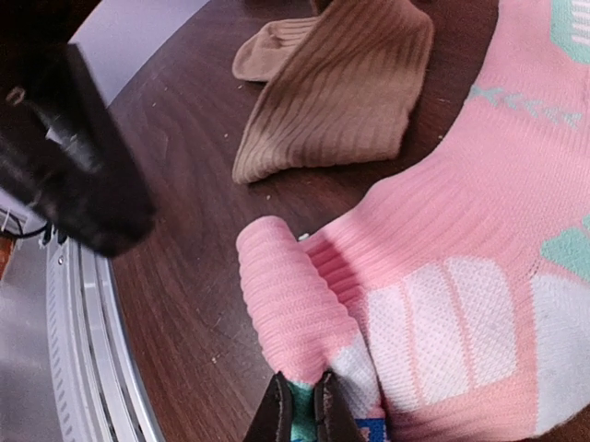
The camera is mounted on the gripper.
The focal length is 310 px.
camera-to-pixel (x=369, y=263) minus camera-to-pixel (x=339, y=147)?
roughly -2.5 centimeters
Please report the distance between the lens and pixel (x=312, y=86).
roughly 13.0 centimeters
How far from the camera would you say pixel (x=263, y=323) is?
roughly 9.4 centimeters
